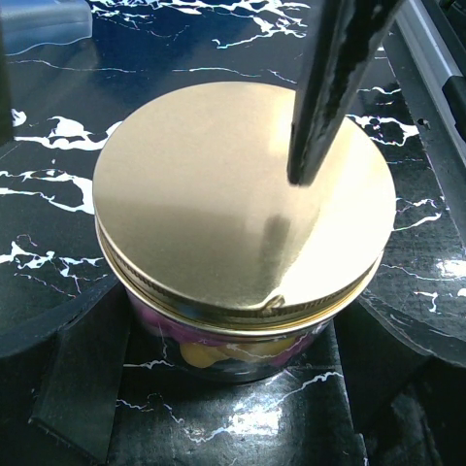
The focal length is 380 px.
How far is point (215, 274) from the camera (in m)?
0.085
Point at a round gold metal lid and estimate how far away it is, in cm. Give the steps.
Location: (203, 218)
Edge pixels: (94, 201), (394, 201)
Apparent span = 394 - 94 = 300 px
Real span ≈ 7.8 cm
Distance = focal length * real span / apparent span = 380 * 7.8 / 300 = 9.9 cm
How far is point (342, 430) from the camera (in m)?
0.135
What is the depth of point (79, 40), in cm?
23.7
